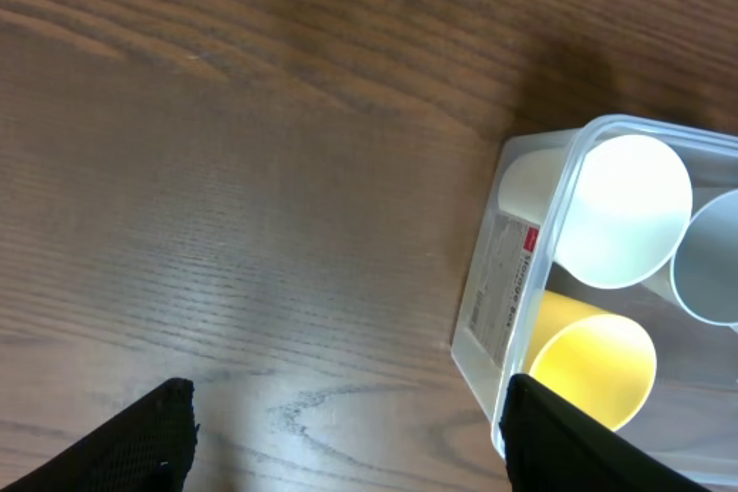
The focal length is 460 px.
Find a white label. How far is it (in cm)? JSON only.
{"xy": [514, 233], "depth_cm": 25.7}
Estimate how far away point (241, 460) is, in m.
0.331
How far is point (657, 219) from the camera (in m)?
0.233
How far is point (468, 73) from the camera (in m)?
0.291
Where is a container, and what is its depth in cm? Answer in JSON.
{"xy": [710, 425], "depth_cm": 38.2}
